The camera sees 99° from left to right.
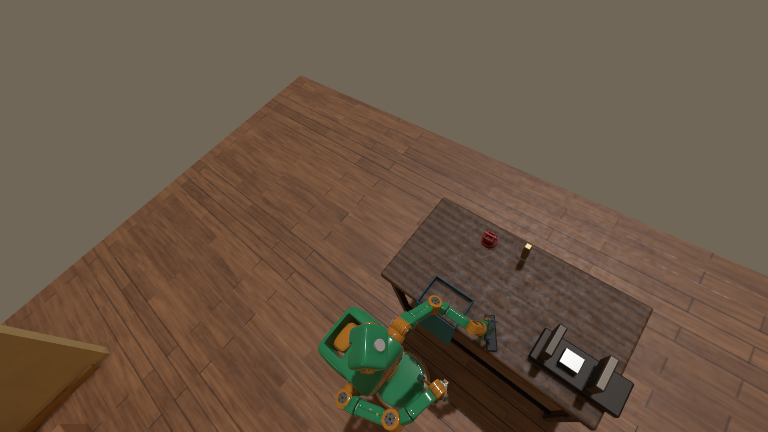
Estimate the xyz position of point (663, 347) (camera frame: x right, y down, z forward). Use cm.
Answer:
(197.0, 92.7, 234.3)

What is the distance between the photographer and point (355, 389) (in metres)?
1.342

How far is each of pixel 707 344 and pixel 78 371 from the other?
16.499 ft

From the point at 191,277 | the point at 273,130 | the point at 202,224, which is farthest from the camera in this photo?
the point at 273,130

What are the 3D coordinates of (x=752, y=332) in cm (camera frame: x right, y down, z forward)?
(254.2, 80.4, 229.3)

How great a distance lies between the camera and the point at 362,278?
9.980 feet

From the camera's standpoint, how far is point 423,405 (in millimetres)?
1224

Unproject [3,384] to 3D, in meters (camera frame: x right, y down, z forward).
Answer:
(-2.911, 1.289, 2.543)

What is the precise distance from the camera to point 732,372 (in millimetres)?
2201

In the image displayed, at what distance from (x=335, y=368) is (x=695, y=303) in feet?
8.891

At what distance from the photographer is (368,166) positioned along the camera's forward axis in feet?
12.258

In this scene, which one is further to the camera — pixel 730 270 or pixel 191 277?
pixel 191 277

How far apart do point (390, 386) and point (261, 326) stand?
132.3cm

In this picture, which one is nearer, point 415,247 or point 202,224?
point 415,247

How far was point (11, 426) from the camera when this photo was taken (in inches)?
107.83

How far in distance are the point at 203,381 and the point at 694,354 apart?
3.736 meters

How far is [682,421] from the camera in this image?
6.955 feet

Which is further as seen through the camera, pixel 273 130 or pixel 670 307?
pixel 273 130

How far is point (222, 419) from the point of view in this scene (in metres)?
2.636

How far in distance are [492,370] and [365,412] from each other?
1.328 metres

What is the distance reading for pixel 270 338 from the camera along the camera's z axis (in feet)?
9.541

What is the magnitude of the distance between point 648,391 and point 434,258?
1.729 meters

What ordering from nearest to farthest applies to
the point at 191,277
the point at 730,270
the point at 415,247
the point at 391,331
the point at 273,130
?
the point at 391,331 → the point at 415,247 → the point at 730,270 → the point at 191,277 → the point at 273,130
